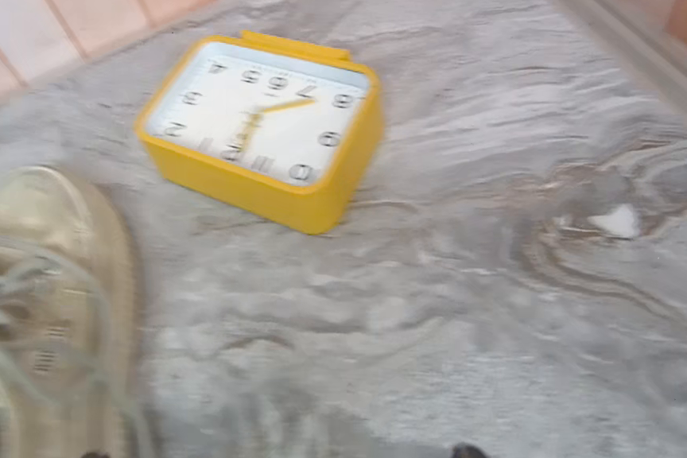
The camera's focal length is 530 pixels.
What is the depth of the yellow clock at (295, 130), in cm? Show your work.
Physical size ≈ 15.6 cm
Opposite edges: (164, 80), (371, 160)
Apparent size = √((371 − 164)² + (160 − 80)²) = 222 px
Distance = focal length × physical size / apparent size = 530 × 15.6 / 222 = 37.2 cm
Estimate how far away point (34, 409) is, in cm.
26.4
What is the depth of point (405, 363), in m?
0.278
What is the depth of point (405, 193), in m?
0.336
